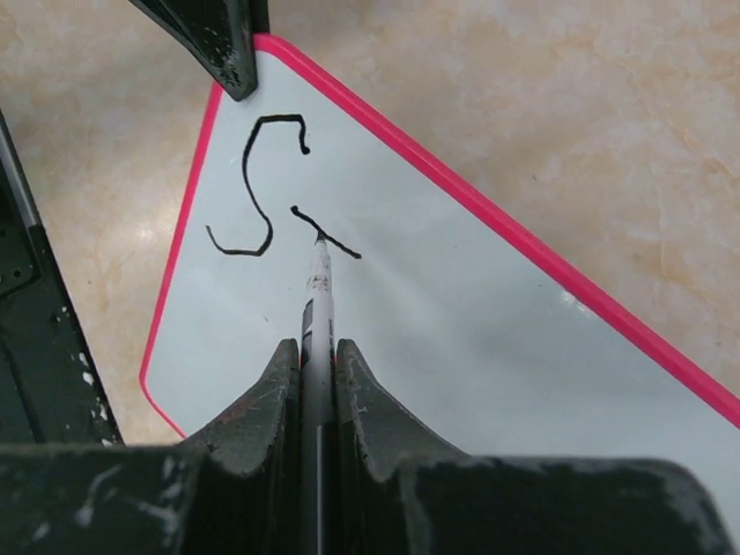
What's the distance to the spot at [444, 420] from the camera position?
A) 139 millimetres B) 227 millimetres
-> B
From the camera, how far is the marker near [318, 282]?
A) 160 millimetres B) 235 millimetres C) 344 millimetres
-> A
Tell me if the spot at [339, 158] is nearer to the camera than 420 millimetres.
A) No B) Yes
-> B
depth from camera for the spot at [450, 238]
A) 185 millimetres B) 357 millimetres
-> A
In this picture, how far from the camera is the spot at [148, 32]?
A) 449 millimetres B) 721 millimetres
-> A
